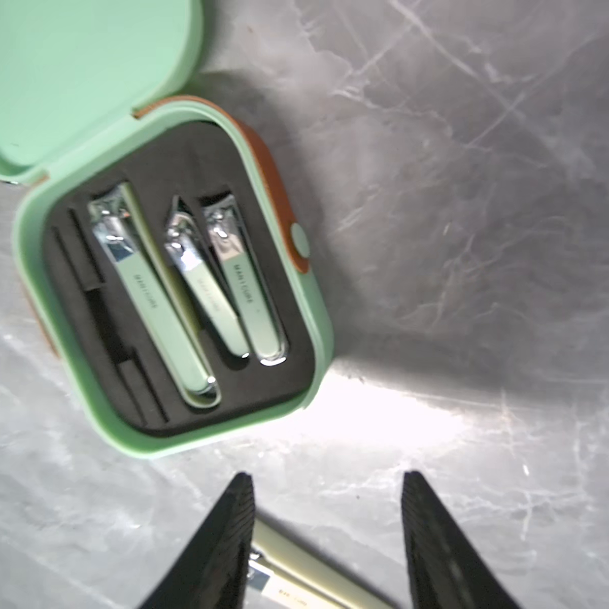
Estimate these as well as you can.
Tell the distance of the fingers tips to the cream clipper at (305,575).
Answer: Approximately 0.077m.
